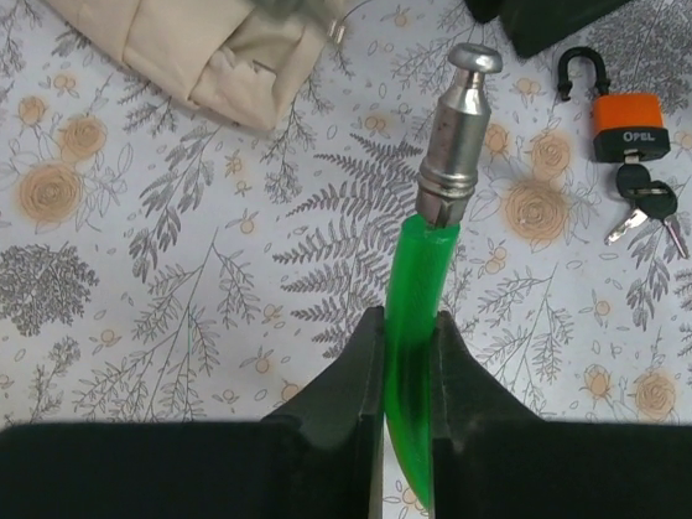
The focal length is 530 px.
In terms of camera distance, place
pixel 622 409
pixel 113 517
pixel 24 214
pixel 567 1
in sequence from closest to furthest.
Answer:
pixel 113 517
pixel 567 1
pixel 622 409
pixel 24 214

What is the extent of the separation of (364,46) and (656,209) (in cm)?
22.6

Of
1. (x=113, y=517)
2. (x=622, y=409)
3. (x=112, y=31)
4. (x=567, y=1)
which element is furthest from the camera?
(x=112, y=31)

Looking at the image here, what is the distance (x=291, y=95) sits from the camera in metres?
0.36

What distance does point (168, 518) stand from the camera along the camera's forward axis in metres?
0.03

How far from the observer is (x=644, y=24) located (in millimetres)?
354

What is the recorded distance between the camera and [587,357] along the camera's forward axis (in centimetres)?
32.6

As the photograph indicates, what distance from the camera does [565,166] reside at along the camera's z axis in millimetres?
344

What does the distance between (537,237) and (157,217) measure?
0.25 meters

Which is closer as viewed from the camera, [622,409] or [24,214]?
[622,409]

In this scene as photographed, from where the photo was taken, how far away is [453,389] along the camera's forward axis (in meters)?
0.09

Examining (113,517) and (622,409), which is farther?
(622,409)

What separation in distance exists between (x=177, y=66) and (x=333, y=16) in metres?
0.11

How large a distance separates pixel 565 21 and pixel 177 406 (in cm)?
30.8

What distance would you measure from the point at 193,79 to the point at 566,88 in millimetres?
241

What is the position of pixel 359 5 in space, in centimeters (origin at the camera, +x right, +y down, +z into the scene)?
(1.0, -17.7, 37.0)

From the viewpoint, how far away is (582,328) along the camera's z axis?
32.8 centimetres

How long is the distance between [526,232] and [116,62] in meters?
0.30

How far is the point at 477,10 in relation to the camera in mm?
134

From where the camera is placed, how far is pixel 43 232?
0.36 meters

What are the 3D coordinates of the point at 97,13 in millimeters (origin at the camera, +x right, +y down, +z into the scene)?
(-149, -149, 340)

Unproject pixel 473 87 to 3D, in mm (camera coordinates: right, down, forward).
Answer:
(21, -28, 84)

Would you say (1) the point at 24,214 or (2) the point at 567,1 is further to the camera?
(1) the point at 24,214
